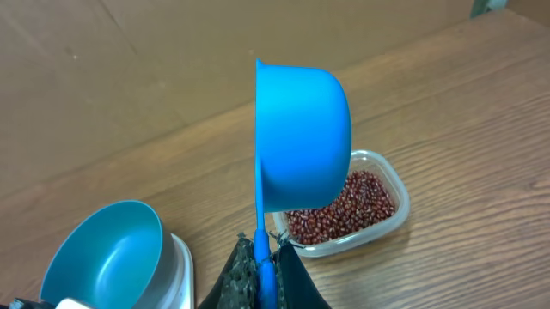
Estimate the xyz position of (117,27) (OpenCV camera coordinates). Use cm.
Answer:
(-26.3, -21.2, 46.8)

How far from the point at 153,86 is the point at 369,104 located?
424mm

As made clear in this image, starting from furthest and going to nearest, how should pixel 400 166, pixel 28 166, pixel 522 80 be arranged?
pixel 28 166 > pixel 522 80 > pixel 400 166

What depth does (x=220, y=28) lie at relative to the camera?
1.658 ft

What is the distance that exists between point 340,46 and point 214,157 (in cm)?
34.8

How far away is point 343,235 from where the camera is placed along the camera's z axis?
333mm

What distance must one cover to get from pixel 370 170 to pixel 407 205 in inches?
3.10

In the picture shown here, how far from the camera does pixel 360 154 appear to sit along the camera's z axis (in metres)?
0.375

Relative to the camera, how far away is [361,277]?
0.348 meters

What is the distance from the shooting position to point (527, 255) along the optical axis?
31.5cm

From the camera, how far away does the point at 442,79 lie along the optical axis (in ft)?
1.685

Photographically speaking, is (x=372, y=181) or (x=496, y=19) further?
(x=496, y=19)

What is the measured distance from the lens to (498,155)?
395mm

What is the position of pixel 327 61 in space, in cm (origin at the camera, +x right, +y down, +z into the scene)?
(12.0, -19.8, 60.0)

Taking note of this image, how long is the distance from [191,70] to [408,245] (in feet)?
1.572

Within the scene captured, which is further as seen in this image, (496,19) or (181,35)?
(496,19)

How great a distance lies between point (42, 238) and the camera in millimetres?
544

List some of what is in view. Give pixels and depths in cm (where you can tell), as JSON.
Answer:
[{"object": "worktop", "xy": [481, 112], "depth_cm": 44.5}, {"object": "beans", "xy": [339, 206]}, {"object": "scoop", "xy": [301, 138], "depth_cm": 11.1}, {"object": "tub", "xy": [391, 184], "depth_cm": 34.7}]
